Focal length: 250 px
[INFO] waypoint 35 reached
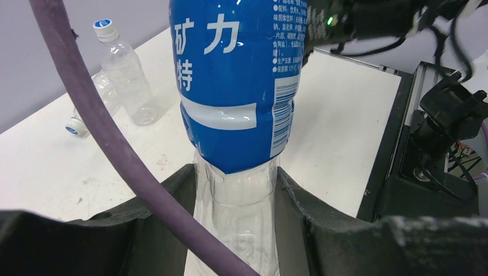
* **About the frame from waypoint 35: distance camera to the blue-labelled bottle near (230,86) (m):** 0.09
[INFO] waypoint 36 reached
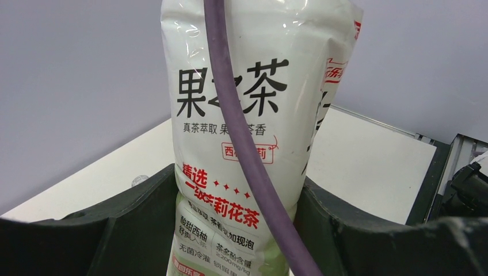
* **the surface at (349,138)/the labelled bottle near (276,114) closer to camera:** labelled bottle near (276,114)
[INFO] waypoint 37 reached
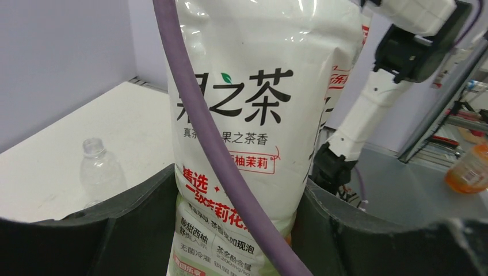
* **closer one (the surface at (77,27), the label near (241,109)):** label near (241,109)
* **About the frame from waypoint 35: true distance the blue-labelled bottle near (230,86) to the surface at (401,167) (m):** 0.48
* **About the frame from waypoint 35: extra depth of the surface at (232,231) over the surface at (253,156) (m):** 0.03
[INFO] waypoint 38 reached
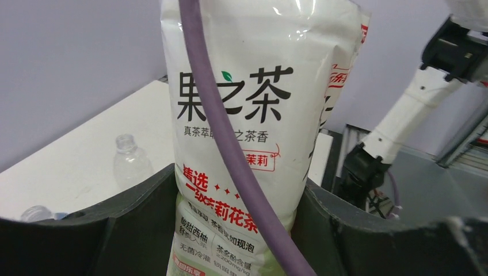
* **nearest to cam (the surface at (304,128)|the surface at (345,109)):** surface at (304,128)
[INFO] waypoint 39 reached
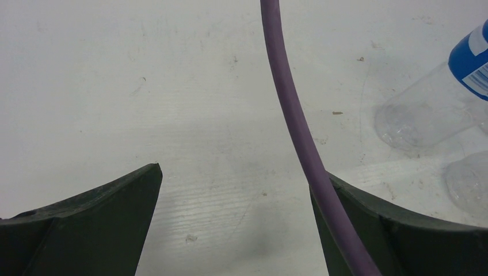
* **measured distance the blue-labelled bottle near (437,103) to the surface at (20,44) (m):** 0.37
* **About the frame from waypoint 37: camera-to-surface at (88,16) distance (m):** 0.72
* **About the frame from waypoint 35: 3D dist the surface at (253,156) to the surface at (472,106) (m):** 0.43
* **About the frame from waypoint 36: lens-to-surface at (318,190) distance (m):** 0.10
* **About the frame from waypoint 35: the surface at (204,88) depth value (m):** 0.09
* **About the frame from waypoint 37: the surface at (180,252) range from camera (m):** 0.12
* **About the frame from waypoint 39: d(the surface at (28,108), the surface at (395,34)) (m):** 0.43
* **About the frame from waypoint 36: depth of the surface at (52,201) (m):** 0.58
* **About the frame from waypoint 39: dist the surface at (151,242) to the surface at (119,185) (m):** 0.10
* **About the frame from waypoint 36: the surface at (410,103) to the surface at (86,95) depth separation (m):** 0.14
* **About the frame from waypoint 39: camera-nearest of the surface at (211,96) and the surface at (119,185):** surface at (119,185)
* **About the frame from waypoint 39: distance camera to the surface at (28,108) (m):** 0.21
